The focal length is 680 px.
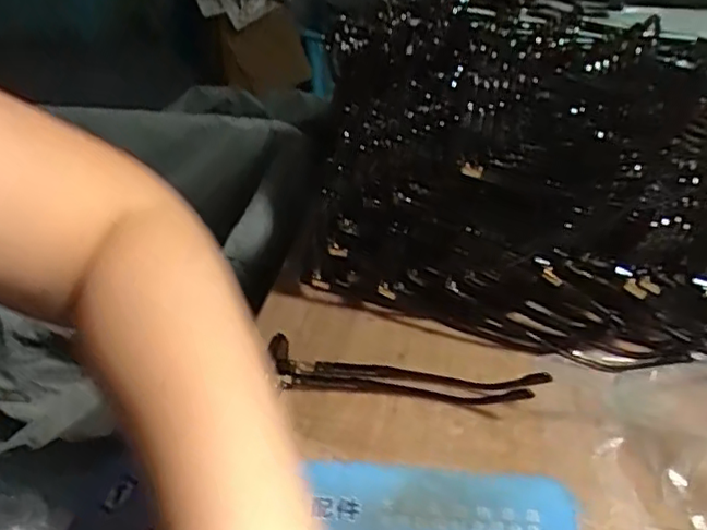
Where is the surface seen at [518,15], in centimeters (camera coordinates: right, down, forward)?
(15.1, -22.8, 62.4)

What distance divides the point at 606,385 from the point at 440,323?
0.337 ft

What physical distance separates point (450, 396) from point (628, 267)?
0.421 feet

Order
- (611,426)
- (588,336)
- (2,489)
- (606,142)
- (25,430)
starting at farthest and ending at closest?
(2,489), (25,430), (606,142), (588,336), (611,426)

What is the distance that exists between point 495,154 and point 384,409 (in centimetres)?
16.5

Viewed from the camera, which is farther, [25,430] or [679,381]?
[25,430]

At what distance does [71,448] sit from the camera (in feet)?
2.87

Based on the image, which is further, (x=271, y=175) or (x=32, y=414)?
(x=271, y=175)

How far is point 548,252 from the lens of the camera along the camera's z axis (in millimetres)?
396

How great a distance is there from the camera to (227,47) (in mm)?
2049

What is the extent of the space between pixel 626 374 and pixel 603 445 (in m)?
0.06

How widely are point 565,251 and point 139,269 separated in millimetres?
258

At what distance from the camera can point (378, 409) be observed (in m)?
0.38

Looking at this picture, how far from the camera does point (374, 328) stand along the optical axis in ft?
1.42

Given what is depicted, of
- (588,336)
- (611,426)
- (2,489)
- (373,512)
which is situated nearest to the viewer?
(373,512)

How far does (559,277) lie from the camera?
405 mm

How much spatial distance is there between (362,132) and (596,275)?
0.17 meters

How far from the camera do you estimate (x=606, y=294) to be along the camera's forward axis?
15.77 inches

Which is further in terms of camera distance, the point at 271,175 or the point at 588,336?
the point at 271,175

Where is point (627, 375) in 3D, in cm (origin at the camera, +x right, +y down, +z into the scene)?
(15.8, 6.4, 39.3)

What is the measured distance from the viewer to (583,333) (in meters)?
0.41

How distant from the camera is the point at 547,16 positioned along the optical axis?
562 mm

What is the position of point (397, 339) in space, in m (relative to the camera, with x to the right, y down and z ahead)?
(0.028, 0.047, 0.426)
